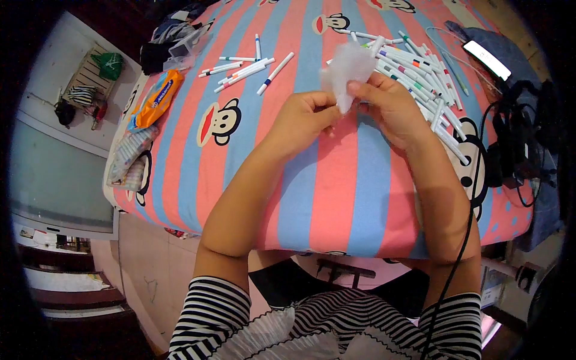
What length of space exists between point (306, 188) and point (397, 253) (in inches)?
7.65

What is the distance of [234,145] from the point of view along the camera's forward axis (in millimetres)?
330

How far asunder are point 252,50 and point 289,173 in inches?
13.49

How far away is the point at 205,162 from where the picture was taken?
336mm

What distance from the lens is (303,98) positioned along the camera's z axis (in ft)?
0.708

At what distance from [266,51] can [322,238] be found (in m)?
0.428

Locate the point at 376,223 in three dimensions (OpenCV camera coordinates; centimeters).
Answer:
(12.9, 6.5, 24.9)

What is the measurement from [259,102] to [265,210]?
209 mm

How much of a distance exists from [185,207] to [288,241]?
228 millimetres

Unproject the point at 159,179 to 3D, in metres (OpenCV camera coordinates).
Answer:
(-0.317, 0.001, 0.368)

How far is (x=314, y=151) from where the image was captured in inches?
11.29

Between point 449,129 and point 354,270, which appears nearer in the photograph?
point 449,129

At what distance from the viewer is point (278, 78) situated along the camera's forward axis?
1.119 ft

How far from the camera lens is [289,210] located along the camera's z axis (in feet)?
0.947

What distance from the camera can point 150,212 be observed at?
0.387 m

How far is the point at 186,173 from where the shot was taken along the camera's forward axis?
13.53 inches

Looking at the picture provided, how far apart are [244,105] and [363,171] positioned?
26.0 centimetres

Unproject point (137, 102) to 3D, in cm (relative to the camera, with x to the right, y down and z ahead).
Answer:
(-60.7, -30.5, 50.0)

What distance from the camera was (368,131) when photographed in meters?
0.265
